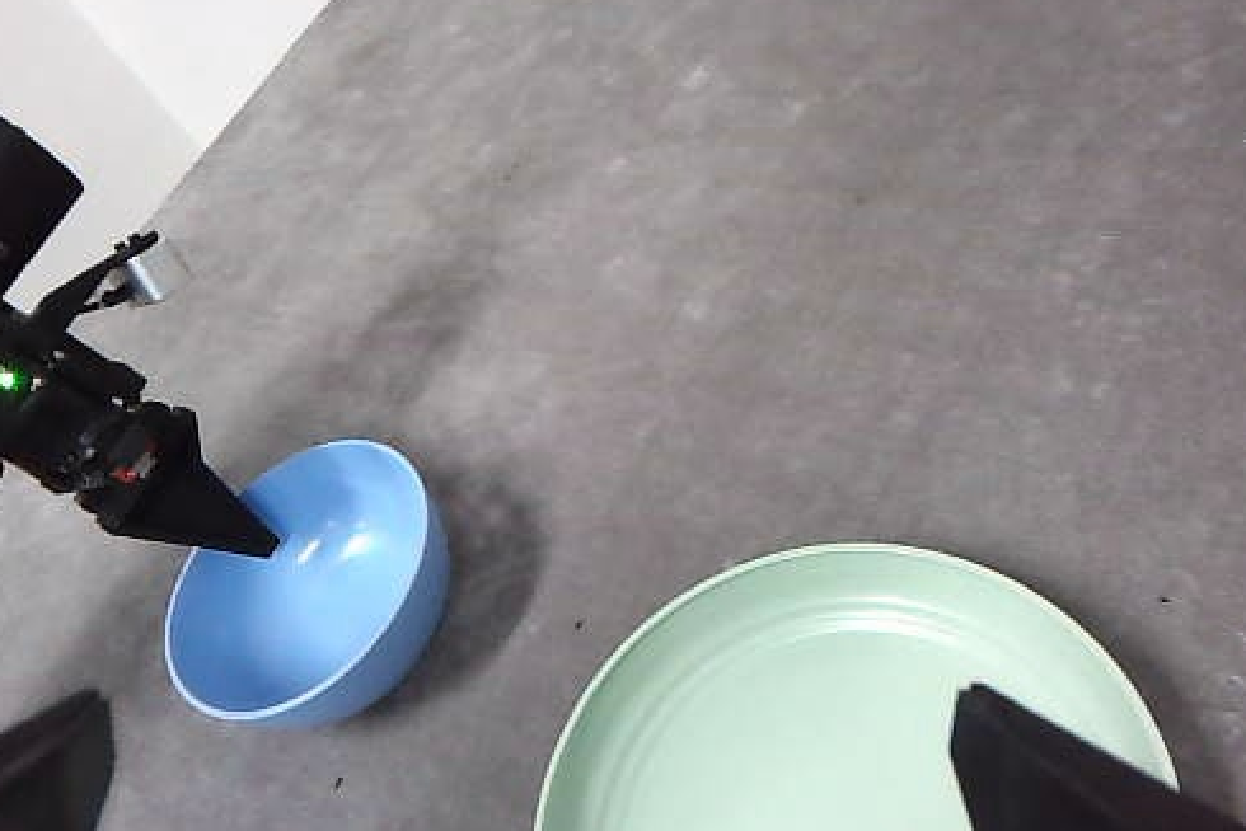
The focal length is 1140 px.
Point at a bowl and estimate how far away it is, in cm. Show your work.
Position in the image: (293, 636)
Edge pixels: (215, 714), (416, 471)
Apparent span = sqrt((416 - 215)^2 + (714 - 471)^2) = 315 px
Actual span: about 13.0 cm
Distance from the camera = focal length * actual span / apparent span = 1140 * 13.0 / 315 = 47.0 cm
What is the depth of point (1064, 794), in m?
0.099
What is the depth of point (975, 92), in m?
0.533
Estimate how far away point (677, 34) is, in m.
0.678
